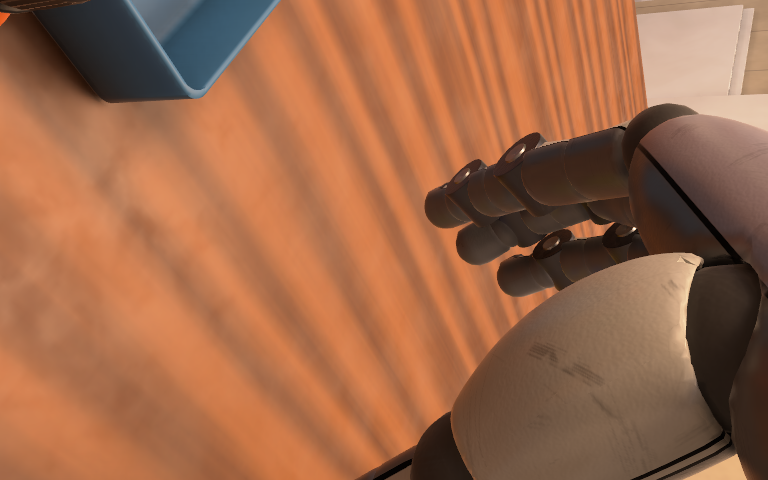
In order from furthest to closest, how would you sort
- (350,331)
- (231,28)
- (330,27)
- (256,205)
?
1. (350,331)
2. (330,27)
3. (256,205)
4. (231,28)

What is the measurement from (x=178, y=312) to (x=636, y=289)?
27.0 centimetres

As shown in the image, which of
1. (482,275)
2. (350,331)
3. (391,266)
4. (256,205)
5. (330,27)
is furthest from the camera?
(482,275)

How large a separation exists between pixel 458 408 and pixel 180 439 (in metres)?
0.263

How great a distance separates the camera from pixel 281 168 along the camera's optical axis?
14.76 inches

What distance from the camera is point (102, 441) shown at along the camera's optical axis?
288 millimetres

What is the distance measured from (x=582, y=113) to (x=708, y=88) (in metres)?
2.020

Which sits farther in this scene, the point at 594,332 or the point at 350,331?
the point at 350,331

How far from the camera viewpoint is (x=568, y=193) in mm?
137

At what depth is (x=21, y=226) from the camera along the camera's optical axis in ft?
0.827

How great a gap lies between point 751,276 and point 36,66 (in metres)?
0.250

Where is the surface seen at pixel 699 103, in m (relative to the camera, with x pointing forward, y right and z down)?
(2.536, 1.132, -0.490)

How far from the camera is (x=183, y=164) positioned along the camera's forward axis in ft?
1.036

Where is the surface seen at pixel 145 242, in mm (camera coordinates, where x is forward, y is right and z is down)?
(300, -101, 1)

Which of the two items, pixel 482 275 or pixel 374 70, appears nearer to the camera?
pixel 374 70

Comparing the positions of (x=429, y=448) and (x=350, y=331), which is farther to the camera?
(x=350, y=331)

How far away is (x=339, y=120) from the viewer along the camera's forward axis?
41.8 centimetres

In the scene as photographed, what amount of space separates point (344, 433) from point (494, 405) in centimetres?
37.4

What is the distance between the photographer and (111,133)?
0.282m

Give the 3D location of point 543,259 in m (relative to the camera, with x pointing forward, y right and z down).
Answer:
(0.179, 0.040, 0.005)

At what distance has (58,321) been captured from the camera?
267 mm

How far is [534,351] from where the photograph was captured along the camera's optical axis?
83mm

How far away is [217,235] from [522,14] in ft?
1.459
